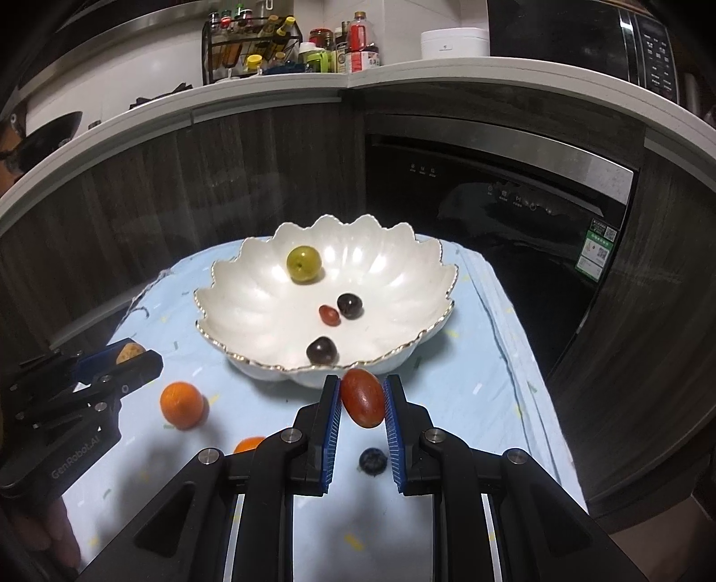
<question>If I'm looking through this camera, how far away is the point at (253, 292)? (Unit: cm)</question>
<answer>Looks like 34.4 cm.</answer>
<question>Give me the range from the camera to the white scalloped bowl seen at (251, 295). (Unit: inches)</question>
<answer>Maybe 13.4 in.</answer>
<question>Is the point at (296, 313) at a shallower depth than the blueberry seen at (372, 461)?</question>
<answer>no</answer>
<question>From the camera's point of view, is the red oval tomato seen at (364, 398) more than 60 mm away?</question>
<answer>yes</answer>
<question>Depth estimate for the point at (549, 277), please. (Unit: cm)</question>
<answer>I'd say 37.2 cm.</answer>
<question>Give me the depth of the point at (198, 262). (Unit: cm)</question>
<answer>Roughly 44.9 cm from the viewpoint.</answer>
